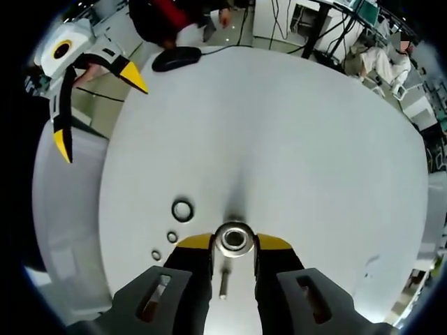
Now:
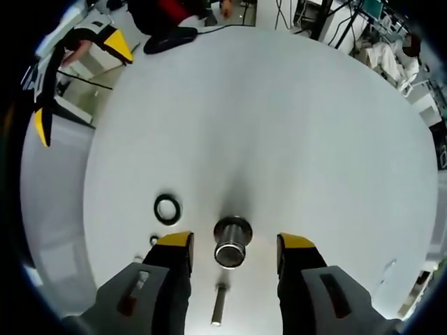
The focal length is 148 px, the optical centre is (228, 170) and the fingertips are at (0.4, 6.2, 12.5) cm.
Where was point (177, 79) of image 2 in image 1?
[184, 101]
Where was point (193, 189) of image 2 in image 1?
[203, 193]
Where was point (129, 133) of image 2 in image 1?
[145, 147]
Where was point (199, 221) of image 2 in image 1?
[209, 218]
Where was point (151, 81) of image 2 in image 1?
[161, 100]
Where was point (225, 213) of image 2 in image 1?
[229, 212]
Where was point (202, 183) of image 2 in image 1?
[211, 189]
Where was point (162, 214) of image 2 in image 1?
[178, 214]
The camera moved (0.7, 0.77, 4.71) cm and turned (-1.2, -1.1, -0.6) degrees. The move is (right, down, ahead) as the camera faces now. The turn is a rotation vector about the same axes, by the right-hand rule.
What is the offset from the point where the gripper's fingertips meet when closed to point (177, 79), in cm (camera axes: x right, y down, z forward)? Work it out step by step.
Match in image 1: (184, 101)
Lens distortion: too large to triangulate
Estimated depth ≈ 17.6 cm
Right of the camera ≈ -7.5 cm
Down from the camera ≈ -13.1 cm
From the fingertips = (right, down, depth) - fingertips = (-7.5, -13.1, 17.6) - (0.4, 6.2, 12.5) = (-7.9, -19.3, 5.1) cm
Would closing now pinch that exact spot? no
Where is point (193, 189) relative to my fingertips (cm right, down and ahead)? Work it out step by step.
Match in image 1: (203, 193)
Lens distortion: small
Without the rotation = (203, 193) rotated by (1.2, 1.1, 0.6) degrees = (206, 190)
Shift in x = 206 - 193 = 13 px
Pixels from centre = 206 - 228 = -22 px
Depth = (focal length × move right - pixels from centre × move ahead) / shift = (148 × 0.7 - (-22) × 4.71) / 13 = (103.6 - (-103.62)) / 13 = 207.22 / 13 = 15.9 cm
Right of the camera ≈ -4.0 cm
Down from the camera ≈ 2.1 cm
From the fingertips = (right, down, depth) - fingertips = (-4.0, 2.1, 15.9) - (0.4, 6.2, 12.5) = (-4.4, -4.1, 3.4) cm
Would closing now pinch that exact spot? no
